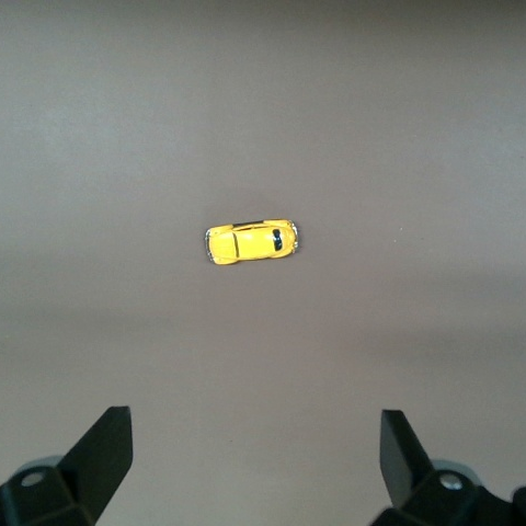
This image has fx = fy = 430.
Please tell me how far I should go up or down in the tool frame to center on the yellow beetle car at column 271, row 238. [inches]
up 2.0 inches

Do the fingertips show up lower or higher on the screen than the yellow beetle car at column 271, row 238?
lower

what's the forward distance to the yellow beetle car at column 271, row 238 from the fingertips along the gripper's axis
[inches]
about 13.6 inches

